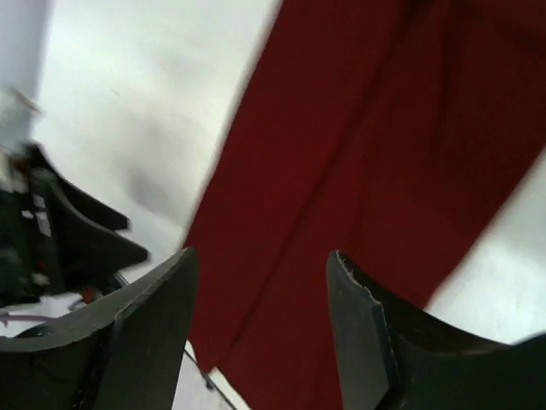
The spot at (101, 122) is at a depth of 55.5 cm.
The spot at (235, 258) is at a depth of 38.3 cm.
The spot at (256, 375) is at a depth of 36.7 cm.
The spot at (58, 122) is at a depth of 64.8 cm.
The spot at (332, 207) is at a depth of 31.1 cm.
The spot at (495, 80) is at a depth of 23.7 cm.
